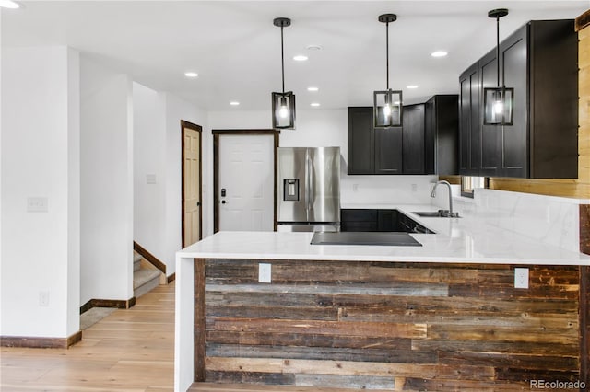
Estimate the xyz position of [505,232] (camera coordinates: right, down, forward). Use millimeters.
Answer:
(1584, 274, 3355)

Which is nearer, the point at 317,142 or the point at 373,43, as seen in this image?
the point at 373,43

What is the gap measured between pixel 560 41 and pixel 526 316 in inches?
62.4

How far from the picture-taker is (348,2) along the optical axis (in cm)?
255

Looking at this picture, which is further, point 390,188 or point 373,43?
point 390,188

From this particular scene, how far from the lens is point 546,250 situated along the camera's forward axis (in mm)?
2539

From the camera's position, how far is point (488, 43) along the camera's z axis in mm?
3328

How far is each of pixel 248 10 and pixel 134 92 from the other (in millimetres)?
3377

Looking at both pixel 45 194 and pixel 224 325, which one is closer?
pixel 224 325

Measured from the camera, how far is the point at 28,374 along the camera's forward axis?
2.95 meters

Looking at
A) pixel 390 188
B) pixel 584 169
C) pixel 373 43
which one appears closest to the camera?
pixel 584 169

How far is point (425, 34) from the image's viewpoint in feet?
10.2

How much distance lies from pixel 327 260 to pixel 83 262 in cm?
297

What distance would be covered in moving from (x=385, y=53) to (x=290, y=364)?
2451mm

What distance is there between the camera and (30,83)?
342 centimetres

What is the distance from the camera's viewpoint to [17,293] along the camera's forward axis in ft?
11.2

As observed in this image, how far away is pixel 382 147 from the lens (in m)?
6.10

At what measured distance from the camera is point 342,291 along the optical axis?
262 centimetres

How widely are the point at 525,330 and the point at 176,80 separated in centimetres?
382

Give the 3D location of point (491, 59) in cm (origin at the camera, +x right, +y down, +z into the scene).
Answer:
(136, -95, 309)

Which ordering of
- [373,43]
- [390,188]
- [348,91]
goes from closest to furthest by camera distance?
1. [373,43]
2. [348,91]
3. [390,188]

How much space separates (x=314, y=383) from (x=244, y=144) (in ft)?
15.3

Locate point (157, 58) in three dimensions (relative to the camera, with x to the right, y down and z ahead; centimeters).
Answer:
(-116, -116, 374)
